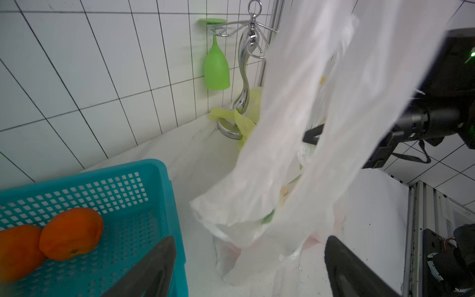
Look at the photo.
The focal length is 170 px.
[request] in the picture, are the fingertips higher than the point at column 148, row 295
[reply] Yes.
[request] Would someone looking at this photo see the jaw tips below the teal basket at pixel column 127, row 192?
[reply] Yes.
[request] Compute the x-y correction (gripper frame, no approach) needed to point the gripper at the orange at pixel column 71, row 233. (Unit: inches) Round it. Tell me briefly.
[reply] Shift 11 inches left and 6 inches down.
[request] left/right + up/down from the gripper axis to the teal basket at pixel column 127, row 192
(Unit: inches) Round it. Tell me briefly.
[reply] It's 9 inches left and 5 inches down.
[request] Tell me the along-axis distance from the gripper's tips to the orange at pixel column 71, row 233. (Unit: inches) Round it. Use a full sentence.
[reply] Along the tool axis, the orange at pixel column 71, row 233 sits beyond the tool tip by 5 inches.
